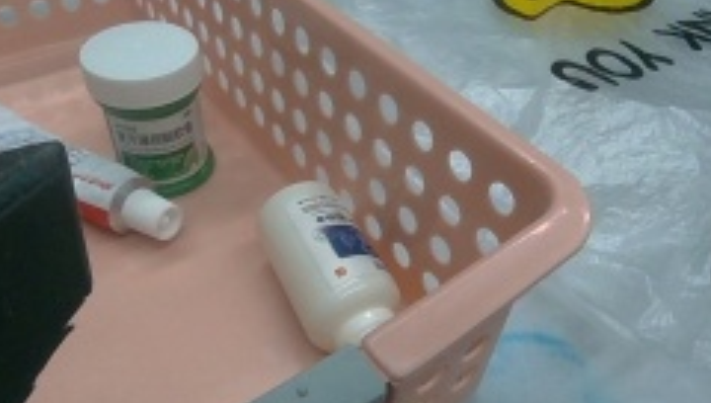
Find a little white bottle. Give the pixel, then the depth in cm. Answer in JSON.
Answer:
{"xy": [327, 262], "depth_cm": 19.1}

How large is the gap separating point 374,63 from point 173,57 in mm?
80

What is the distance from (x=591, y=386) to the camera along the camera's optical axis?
0.200m

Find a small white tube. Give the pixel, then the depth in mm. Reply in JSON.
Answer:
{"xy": [102, 191], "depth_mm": 225}

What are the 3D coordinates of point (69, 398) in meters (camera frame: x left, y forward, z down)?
(0.084, 0.190, 0.058)

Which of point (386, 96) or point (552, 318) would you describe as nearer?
point (386, 96)

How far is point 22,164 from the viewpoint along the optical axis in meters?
0.077

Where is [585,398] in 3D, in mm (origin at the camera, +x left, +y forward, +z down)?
(-71, 197, 61)

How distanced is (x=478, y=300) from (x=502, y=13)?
0.899 feet

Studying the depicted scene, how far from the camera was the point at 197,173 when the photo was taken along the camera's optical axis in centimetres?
25.2

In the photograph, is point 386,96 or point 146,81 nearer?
point 386,96

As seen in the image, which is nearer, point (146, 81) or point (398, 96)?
point (398, 96)

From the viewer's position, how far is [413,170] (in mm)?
185

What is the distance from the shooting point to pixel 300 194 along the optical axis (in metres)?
0.211

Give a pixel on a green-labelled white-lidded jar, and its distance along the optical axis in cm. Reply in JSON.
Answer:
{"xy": [146, 102], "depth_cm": 22.0}

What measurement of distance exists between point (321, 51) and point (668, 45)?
23.2 cm

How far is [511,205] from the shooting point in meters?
0.157

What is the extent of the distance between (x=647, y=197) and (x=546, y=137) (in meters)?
0.051

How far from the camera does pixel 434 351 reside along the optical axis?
11.1 centimetres

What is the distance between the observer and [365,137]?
0.199 m
